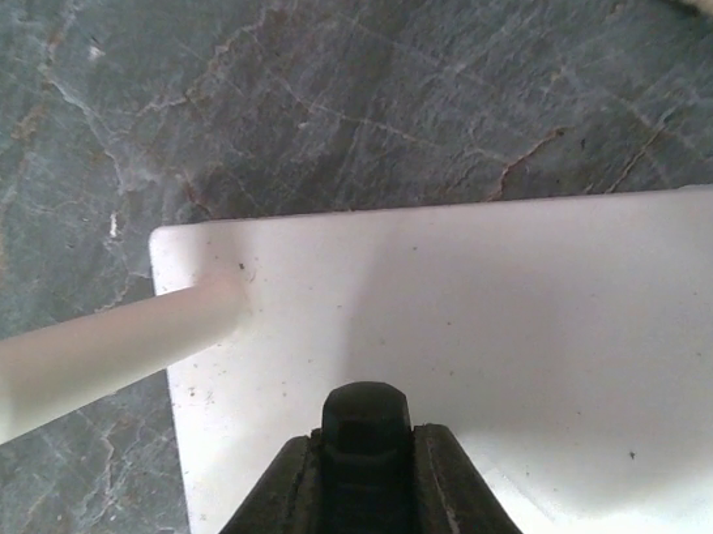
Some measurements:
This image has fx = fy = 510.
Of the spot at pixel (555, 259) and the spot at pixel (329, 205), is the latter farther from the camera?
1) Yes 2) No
1
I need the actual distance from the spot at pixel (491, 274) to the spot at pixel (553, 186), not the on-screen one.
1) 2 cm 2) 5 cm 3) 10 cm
1
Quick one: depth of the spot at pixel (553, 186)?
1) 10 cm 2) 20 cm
1
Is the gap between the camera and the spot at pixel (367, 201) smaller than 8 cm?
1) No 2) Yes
1
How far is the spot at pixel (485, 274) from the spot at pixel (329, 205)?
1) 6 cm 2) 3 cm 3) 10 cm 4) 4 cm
4
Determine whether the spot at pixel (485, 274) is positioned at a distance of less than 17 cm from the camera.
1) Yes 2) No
1
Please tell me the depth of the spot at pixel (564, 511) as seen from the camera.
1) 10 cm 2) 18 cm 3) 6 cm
1
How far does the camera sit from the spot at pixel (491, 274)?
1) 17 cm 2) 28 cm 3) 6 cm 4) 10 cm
4
